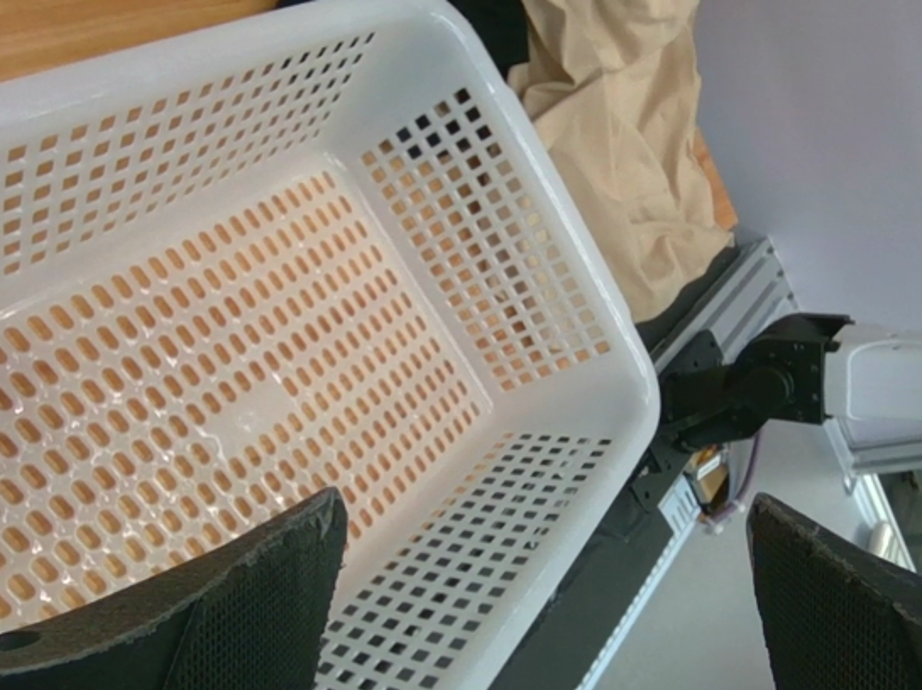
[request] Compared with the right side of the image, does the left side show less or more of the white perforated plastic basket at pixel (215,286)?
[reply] More.
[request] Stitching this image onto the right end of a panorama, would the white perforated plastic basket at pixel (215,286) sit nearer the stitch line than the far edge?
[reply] Yes.
